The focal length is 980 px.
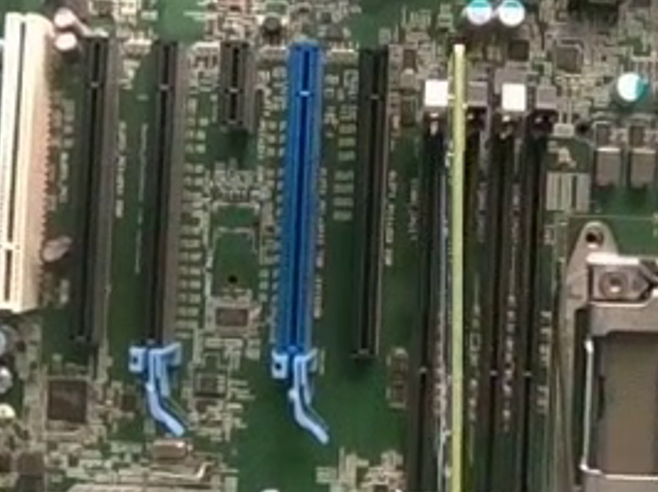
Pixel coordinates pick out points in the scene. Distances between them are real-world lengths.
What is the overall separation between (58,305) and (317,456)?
0.090m

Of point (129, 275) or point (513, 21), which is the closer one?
point (513, 21)

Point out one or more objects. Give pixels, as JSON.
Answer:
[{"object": "ram", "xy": [458, 297]}]

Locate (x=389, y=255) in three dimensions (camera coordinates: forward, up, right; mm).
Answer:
(294, -3, 19)

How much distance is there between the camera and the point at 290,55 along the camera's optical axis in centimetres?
28.5

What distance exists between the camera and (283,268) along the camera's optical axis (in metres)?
0.289

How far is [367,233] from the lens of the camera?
29.0cm

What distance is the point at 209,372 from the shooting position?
0.300 metres

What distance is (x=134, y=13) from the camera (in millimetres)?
297

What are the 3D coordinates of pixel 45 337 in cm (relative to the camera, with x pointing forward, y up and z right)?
(30.3, -2.7, -8.4)

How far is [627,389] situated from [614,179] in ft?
0.205

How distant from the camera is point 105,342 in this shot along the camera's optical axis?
0.989 ft

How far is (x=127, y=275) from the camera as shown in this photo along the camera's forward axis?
0.300 meters

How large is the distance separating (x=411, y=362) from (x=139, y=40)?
0.127 meters

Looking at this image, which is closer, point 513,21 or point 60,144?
point 513,21

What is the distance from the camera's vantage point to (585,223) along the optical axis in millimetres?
289
